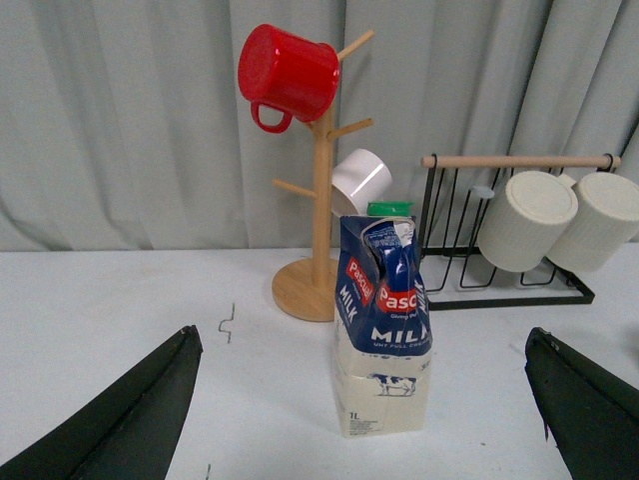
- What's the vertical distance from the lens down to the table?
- about 32.6 cm
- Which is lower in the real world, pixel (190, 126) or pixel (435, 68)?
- pixel (190, 126)
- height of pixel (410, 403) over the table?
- about 4.9 cm
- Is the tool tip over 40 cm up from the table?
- no
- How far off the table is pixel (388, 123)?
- about 19.9 cm
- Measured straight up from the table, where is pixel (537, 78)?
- about 25.2 cm
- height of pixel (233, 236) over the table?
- about 2.9 cm
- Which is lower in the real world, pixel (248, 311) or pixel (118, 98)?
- pixel (248, 311)
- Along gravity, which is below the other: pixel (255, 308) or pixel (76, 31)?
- pixel (255, 308)
